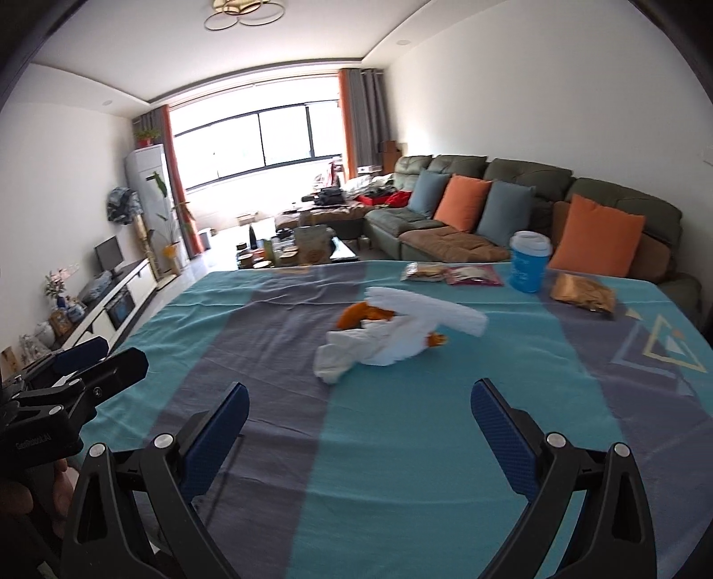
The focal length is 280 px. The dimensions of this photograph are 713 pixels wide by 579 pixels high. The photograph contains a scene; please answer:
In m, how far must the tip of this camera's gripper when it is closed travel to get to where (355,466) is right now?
0.076

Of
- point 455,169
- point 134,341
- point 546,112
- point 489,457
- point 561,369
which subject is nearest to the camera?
point 489,457

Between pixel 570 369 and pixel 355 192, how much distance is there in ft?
9.663

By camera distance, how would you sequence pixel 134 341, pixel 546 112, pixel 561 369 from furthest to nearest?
1. pixel 546 112
2. pixel 134 341
3. pixel 561 369

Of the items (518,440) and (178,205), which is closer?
(518,440)

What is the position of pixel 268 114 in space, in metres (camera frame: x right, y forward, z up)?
(-1.568, 3.627, 3.334)

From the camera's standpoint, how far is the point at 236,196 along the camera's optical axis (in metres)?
4.198

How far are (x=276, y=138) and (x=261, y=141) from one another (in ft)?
0.881

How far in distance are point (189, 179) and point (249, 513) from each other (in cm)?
519.7

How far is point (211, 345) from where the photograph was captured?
11.49 inches

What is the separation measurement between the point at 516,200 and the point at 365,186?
1931mm

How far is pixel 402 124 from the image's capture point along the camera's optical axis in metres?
2.884

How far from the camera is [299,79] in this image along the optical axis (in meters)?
2.722

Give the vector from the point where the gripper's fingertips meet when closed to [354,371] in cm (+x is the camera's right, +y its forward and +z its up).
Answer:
(-0.6, 11.4, -2.0)

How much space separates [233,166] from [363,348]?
491.3 cm

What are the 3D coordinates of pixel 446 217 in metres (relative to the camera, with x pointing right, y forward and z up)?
(0.615, 1.789, 0.646)

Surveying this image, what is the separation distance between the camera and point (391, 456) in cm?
16.6

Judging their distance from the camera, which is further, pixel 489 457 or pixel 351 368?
pixel 351 368

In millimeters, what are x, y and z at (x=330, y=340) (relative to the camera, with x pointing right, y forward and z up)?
(-27, 249, -29)

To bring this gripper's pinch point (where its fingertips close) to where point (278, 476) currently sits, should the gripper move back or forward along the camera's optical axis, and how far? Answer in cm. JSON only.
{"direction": "forward", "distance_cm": 2.7}

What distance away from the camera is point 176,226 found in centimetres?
280.0

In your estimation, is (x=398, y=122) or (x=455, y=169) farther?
(x=398, y=122)

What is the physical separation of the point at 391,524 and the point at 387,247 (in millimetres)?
2017

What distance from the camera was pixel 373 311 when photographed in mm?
282

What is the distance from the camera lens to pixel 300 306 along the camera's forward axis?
13.92 inches

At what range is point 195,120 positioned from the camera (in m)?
3.103

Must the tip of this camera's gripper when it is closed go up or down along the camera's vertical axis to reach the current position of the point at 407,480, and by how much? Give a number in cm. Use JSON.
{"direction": "down", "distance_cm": 7.3}
